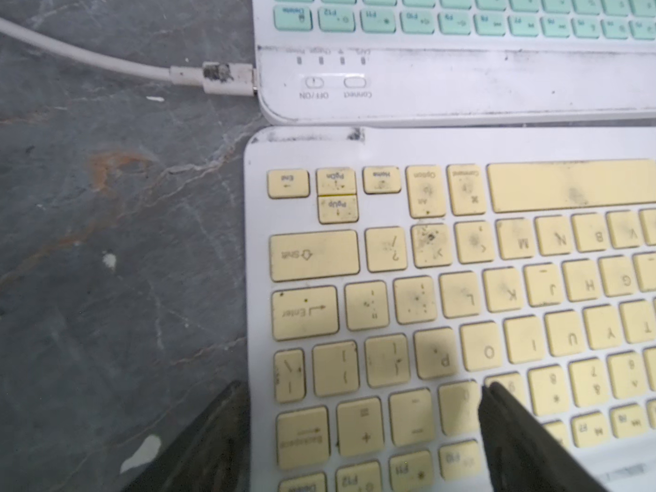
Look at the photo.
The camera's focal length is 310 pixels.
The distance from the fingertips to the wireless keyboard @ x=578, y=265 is 9 centimetres.
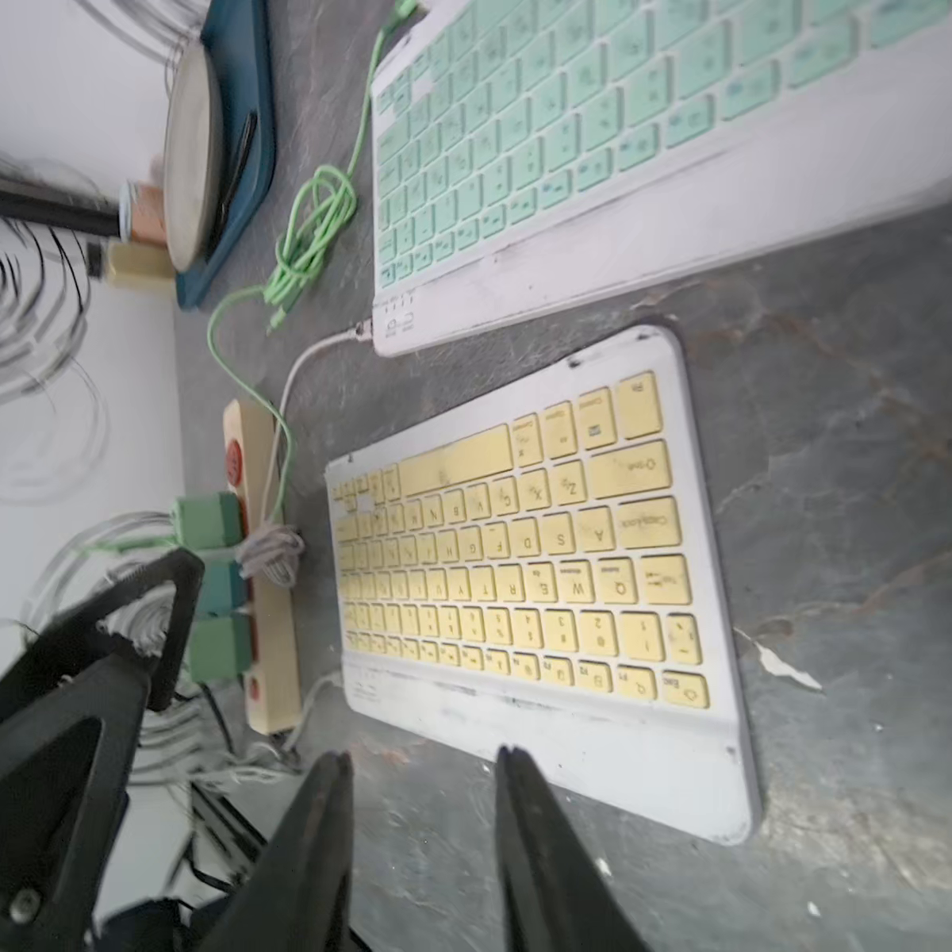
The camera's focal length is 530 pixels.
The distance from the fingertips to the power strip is 35 centimetres.
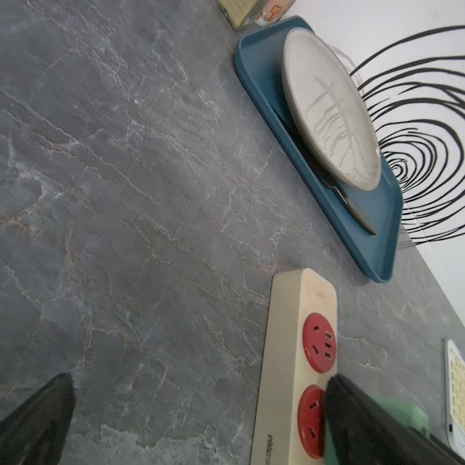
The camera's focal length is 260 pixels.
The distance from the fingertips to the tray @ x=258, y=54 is 31 centimetres.
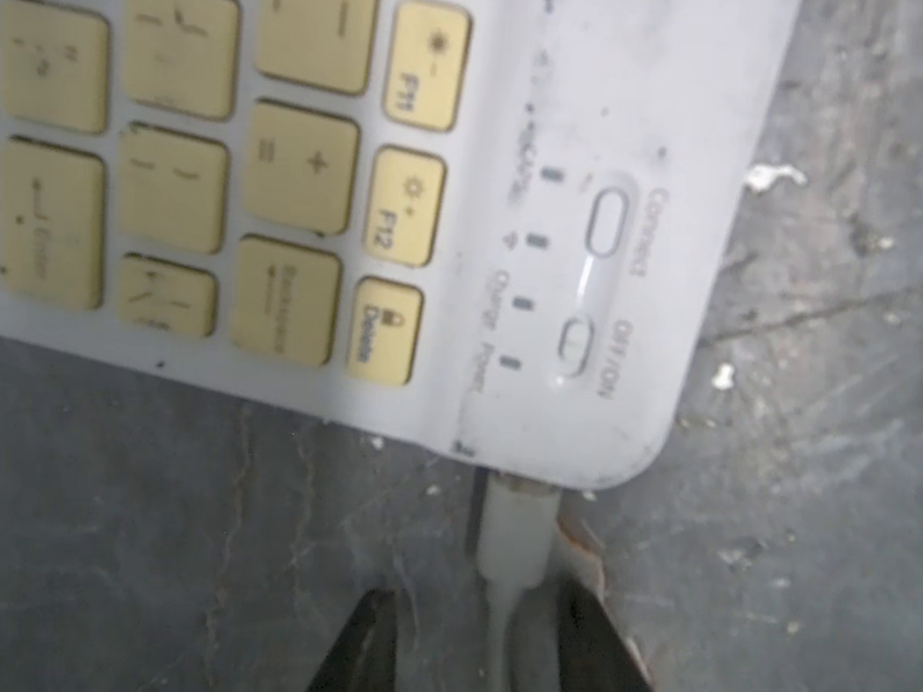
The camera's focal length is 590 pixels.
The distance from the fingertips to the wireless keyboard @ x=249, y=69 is 8 centimetres.
